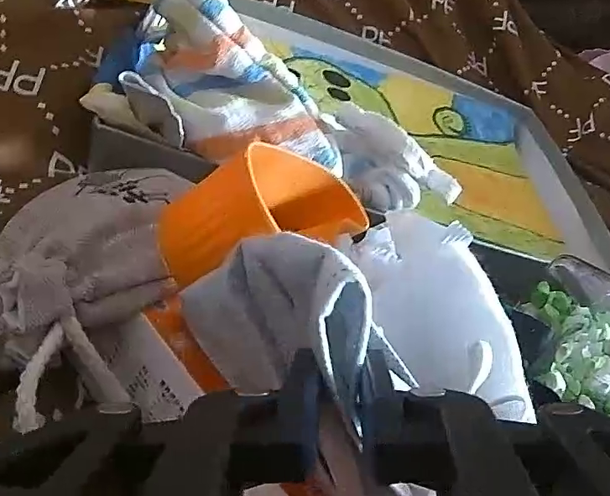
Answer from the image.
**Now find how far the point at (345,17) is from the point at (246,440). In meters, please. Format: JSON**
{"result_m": 0.536}

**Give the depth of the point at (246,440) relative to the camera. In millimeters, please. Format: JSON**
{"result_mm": 93}

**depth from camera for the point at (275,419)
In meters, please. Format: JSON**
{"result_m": 0.100}

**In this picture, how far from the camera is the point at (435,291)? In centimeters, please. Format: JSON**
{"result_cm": 19.6}

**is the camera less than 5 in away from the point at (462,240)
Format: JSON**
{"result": false}

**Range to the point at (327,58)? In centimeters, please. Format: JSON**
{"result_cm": 52.8}

